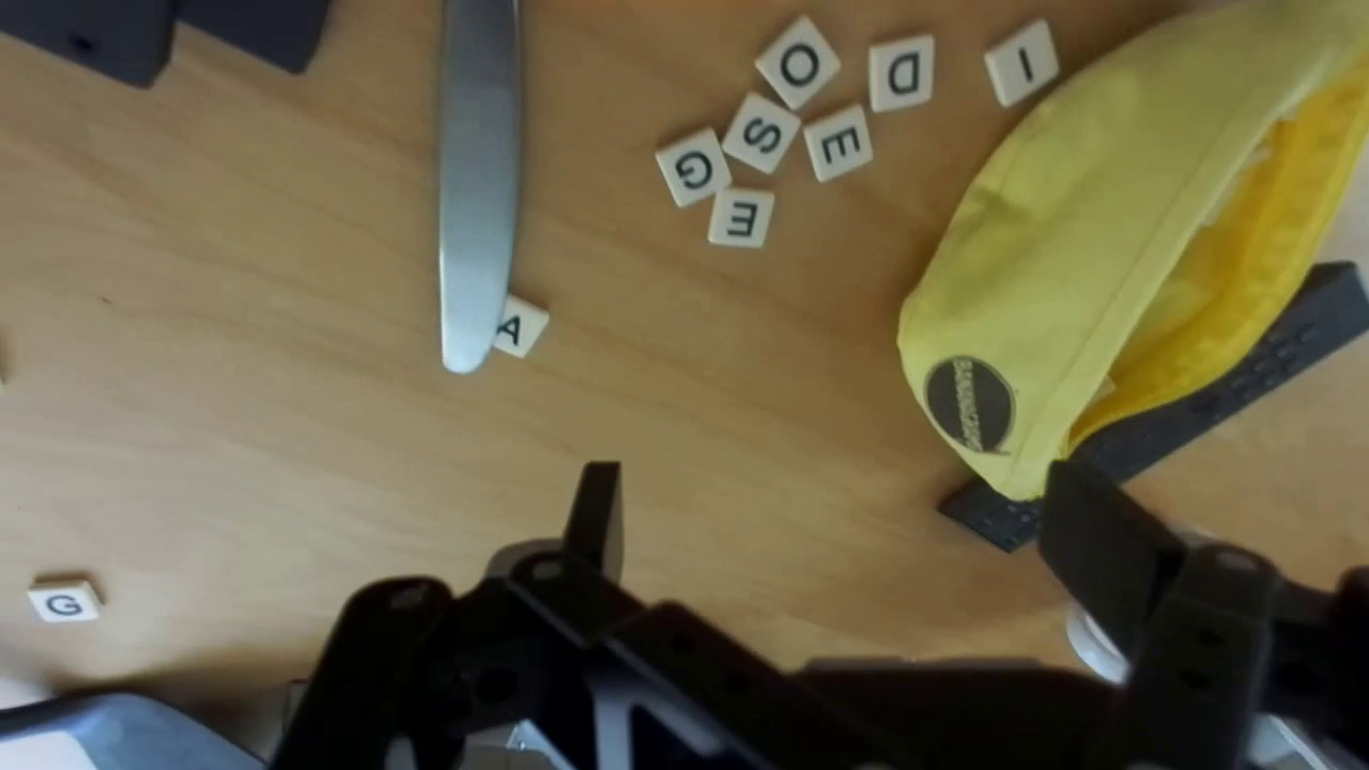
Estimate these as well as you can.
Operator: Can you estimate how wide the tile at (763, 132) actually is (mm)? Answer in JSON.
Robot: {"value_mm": 19}
